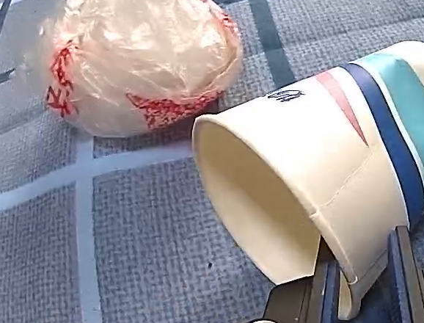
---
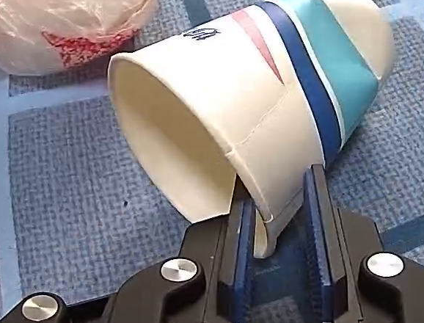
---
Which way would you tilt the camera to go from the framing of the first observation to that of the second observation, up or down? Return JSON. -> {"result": "down"}
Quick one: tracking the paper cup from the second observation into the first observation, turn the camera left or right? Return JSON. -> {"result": "right"}
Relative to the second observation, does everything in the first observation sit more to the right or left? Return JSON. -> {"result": "right"}
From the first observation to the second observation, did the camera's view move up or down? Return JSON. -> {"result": "down"}
